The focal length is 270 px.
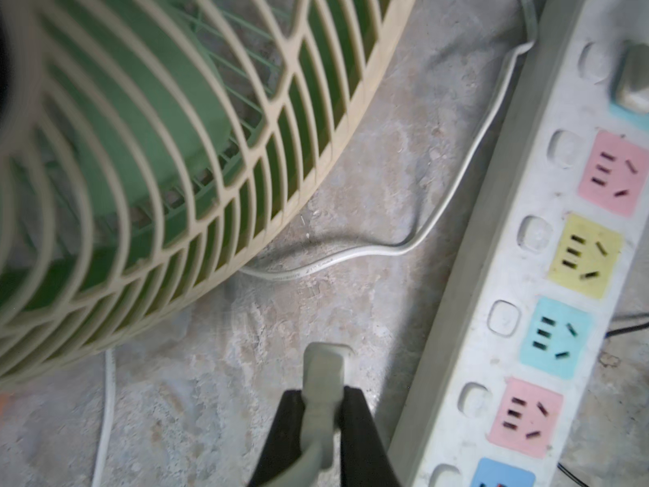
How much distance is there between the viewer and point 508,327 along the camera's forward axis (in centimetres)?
13.5

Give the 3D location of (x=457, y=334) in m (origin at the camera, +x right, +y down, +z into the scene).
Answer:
(0.066, 0.042, 0.136)

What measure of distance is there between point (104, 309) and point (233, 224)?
0.045m

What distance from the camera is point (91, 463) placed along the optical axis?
14.5 cm

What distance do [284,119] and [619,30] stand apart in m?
0.176

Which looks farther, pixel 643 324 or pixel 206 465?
pixel 643 324

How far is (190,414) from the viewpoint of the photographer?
14.9cm

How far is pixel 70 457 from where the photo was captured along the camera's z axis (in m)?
0.144

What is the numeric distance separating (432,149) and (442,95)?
0.094 feet

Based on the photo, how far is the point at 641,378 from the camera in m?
0.181

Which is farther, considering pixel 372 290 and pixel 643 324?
pixel 643 324

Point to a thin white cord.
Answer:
(359, 253)

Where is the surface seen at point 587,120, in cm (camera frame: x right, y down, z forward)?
(12.9, -5.6, 13.4)

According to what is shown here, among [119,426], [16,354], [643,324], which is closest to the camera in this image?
[16,354]

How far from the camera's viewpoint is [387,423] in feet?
0.529

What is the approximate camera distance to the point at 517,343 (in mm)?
135

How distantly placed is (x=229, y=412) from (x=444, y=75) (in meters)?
0.213

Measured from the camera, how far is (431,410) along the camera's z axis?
5.32 inches
